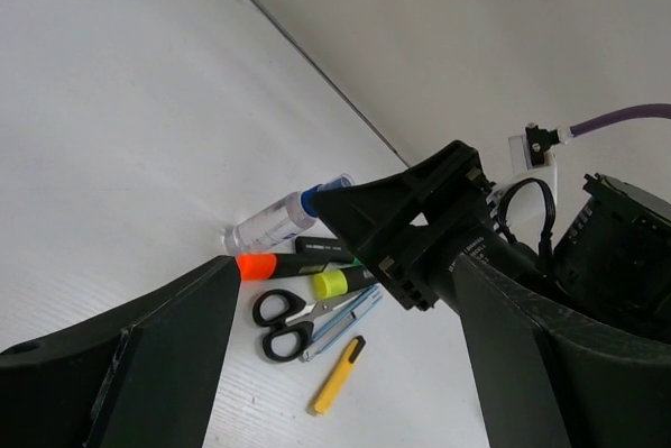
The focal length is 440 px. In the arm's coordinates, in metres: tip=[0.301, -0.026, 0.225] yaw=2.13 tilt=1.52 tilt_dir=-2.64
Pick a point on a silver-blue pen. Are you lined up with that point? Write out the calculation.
Silver-blue pen: at (342, 320)
Where the gripper would land if it went straight down: (94, 378)
Error right in the image ≈ 0.214 m
Error up in the image ≈ 0.096 m
Image right, in the arm's axes = (cos(yaw), sin(yaw)) = (cos(2.13), sin(2.13)) = (-0.531, 0.848)
Image up, in the arm's axes = (-sin(yaw), cos(yaw)) = (-0.848, -0.531)
Move = error right × image right + error up × image up = 0.214 × (-0.531, 0.848) + 0.096 × (-0.848, -0.531) = (-0.195, 0.130) m
Target = tip + move = (0.301, -0.026) + (-0.195, 0.130) = (0.106, 0.104) m
Length of the move = √((-0.195)² + 0.130²) = 0.234 m
Lined up (within 0.02 m)? 0.234 ≥ 0.02, so no
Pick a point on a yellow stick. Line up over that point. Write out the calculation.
Yellow stick: at (339, 374)
Where the gripper would land if it went straight down: (94, 378)
Error right in the image ≈ 0.208 m
Error up in the image ≈ 0.041 m
Image right, in the arm's axes = (cos(yaw), sin(yaw)) = (cos(2.13), sin(2.13)) = (-0.531, 0.848)
Image up, in the arm's axes = (-sin(yaw), cos(yaw)) = (-0.848, -0.531)
Move = error right × image right + error up × image up = 0.208 × (-0.531, 0.848) + 0.041 × (-0.848, -0.531) = (-0.145, 0.155) m
Target = tip + move = (0.301, -0.026) + (-0.145, 0.155) = (0.156, 0.129) m
Length of the move = √((-0.145)² + 0.155²) = 0.212 m
Lined up before moving (within 0.02 m)? 0.212 ≥ 0.02, so no
